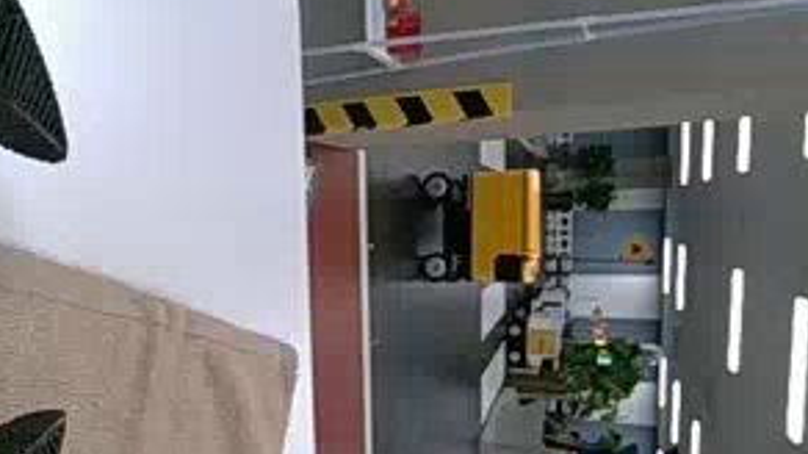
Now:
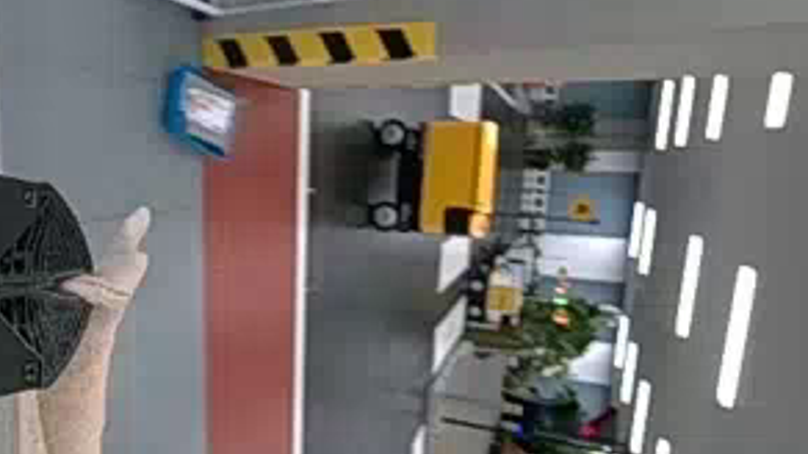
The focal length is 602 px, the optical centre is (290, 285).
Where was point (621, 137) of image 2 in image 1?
[642, 175]
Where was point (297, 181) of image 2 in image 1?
[359, 237]
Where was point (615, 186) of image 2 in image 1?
[639, 223]
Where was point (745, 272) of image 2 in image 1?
[800, 303]
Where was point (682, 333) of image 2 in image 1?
[733, 368]
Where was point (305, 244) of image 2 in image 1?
[368, 299]
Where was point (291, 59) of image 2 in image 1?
[369, 124]
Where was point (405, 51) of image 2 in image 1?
[483, 111]
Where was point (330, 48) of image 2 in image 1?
[407, 112]
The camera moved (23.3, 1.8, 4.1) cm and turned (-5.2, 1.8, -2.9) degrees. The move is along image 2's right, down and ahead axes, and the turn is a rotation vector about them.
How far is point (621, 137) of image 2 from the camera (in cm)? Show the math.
Match in image 1: (642, 175)
Lens distortion: small
Corrected for the turn = (642, 175) rotated by (5.2, -1.8, 2.9) degrees = (630, 138)
Disparity in x = 630 - 621 = 9 px, too small to triangulate
Depth ~ 1243.4 cm
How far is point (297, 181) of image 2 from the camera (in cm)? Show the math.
Match in image 1: (359, 237)
Lens distortion: small
Corrected for the turn = (359, 237) rotated by (5.2, -1.8, 2.9) degrees = (344, 185)
Disparity in x = 344 - 297 = 47 px
Pixels from centre = 344 - 290 = 54 px
Depth = (focal length * move right - pixels from centre * move ahead) / disparity = (602 * 23.3 - 54 * 4.1) / 47 = (14026.6 - 221.4) / 47 = 13805.2 / 47 = 293.7 cm
